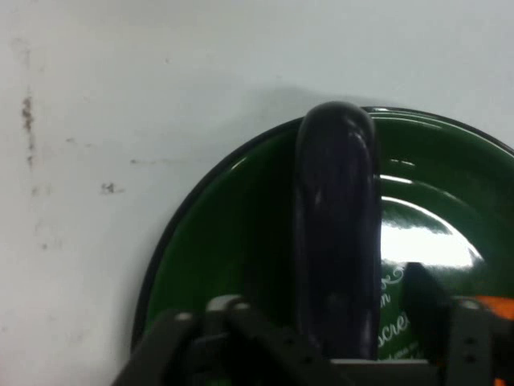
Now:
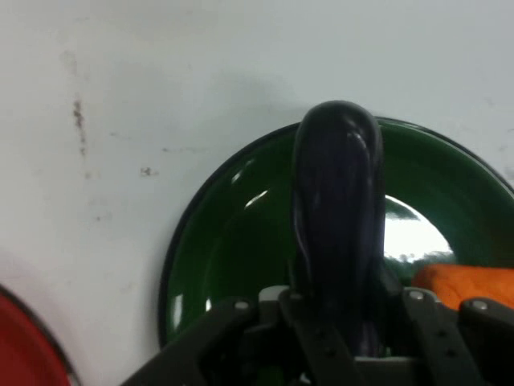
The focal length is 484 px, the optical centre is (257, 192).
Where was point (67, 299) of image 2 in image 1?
[1, 347]
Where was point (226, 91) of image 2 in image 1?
[212, 92]
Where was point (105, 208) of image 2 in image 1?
[55, 233]
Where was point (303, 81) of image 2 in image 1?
[306, 84]
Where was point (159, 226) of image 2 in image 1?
[122, 257]
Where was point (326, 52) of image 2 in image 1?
[335, 50]
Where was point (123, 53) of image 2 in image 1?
[86, 41]
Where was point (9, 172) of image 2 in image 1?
out of view
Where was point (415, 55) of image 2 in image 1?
[443, 58]
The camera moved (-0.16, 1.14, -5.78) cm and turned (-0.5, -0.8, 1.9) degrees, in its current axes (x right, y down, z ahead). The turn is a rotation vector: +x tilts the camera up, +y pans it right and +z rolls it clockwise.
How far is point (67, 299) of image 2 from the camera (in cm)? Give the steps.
Same point in image 1: (1, 347)
Lens distortion: small
With the camera's turn undone = (1, 347) rotated by (0.5, 0.8, -1.9) degrees = (15, 349)
Parallax in x = 15 - 67 = -52 px
Pixels from centre = 15 - 257 = -242 px
Depth = (focal length * move right - pixels from centre * move ahead) / parallax = (484 * (-0.16) - (-242) * (-5.78)) / (-52) = (-77.44 - 1398.76) / (-52) = -1476.2 / (-52) = 28.4 cm
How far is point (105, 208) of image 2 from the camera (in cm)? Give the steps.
Same point in image 1: (55, 233)
Lens distortion: small
With the camera's turn undone = (55, 233) rotated by (0.5, 0.8, -1.9) degrees = (64, 235)
Parallax in x = 64 - 105 = -41 px
Pixels from centre = 64 - 257 = -193 px
Depth = (focal length * move right - pixels from centre * move ahead) / parallax = (484 * (-0.16) - (-193) * (-5.78)) / (-41) = (-77.44 - 1115.54) / (-41) = -1192.98 / (-41) = 29.1 cm
